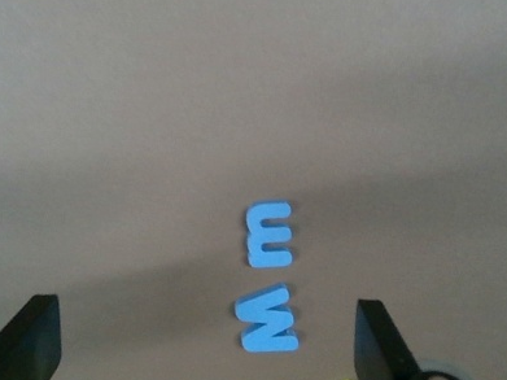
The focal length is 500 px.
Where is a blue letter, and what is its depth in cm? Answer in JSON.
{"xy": [263, 309], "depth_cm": 28.4}
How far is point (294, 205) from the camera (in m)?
0.28
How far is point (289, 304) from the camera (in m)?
0.29
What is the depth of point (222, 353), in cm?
29.3
